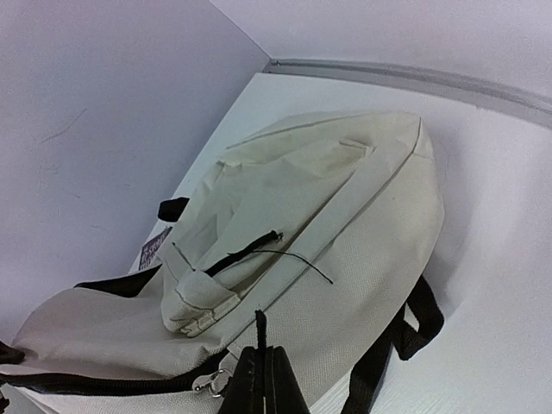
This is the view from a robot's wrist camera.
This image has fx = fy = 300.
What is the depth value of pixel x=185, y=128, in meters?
That's 0.592 meters.
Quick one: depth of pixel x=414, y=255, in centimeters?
Its depth is about 17.6 centimeters.
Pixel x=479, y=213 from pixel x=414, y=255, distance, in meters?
0.102 meters or so.
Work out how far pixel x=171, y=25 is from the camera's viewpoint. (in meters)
Close to 0.486 meters.
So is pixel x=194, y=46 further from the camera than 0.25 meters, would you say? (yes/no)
yes
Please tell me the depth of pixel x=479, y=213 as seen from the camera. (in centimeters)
21.6 centimeters from the camera.
